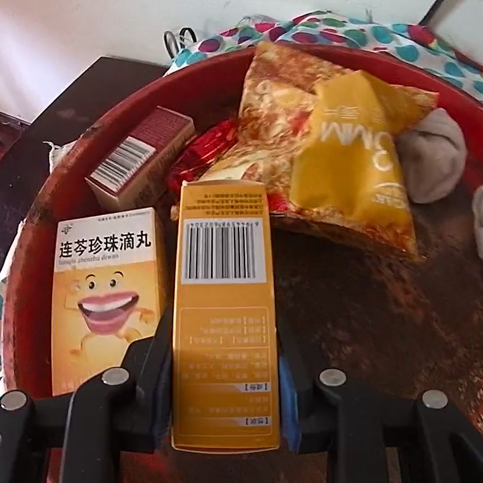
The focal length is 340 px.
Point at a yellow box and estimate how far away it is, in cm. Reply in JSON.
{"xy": [224, 309], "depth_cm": 10.2}
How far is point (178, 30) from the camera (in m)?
0.434
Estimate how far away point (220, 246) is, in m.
0.114
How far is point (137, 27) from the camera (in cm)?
45.8
